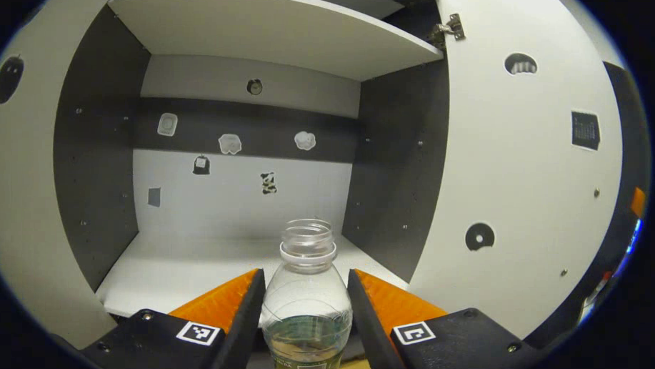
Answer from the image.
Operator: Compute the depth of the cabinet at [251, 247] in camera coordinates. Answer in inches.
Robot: That's 17.1 in.
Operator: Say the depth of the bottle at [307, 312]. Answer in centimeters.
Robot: 11.1 cm.
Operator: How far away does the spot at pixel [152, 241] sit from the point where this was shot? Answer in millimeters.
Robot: I'd say 347 mm.
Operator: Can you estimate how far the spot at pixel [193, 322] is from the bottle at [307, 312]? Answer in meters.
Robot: Roughly 0.064 m.
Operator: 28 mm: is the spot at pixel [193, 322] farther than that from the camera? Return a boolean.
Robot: True
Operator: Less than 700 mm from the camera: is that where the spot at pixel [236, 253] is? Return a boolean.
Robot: True
